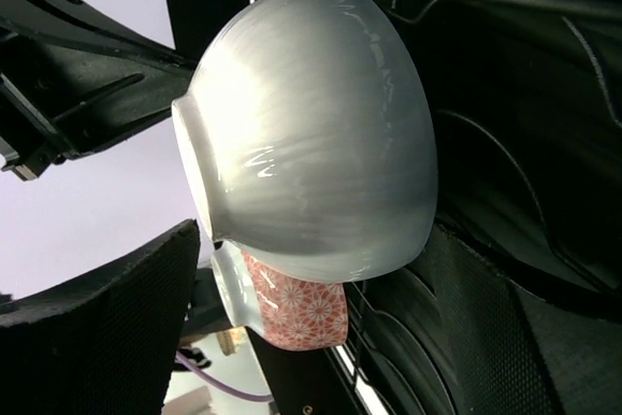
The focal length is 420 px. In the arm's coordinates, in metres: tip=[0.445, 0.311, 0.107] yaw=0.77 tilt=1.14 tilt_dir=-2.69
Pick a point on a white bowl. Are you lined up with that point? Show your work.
White bowl: pixel (302, 116)
Going straight down, the gripper lands at: (456, 168)
Error right in the picture ≈ 0.011 m, ignoring height (the point only appears left of the landing spot because of the viewpoint)
Error up in the picture ≈ 0.045 m
Picture right, in the arm's axes = (cos(yaw), sin(yaw)) = (cos(0.77), sin(0.77)) = (0.718, 0.696)
Picture up, in the arm's axes = (-sin(yaw), cos(yaw)) = (-0.696, 0.718)
Move = error right · picture right + error up · picture up = 0.011 · (0.718, 0.696) + 0.045 · (-0.696, 0.718) = (-0.023, 0.040) m
Target = tip + move = (0.445, 0.311) + (-0.023, 0.040) = (0.422, 0.351) m
Length of the move = √((-0.023)² + 0.040²) = 0.046 m
Lined up (within 0.02 m)? 0.046 ≥ 0.02, so no
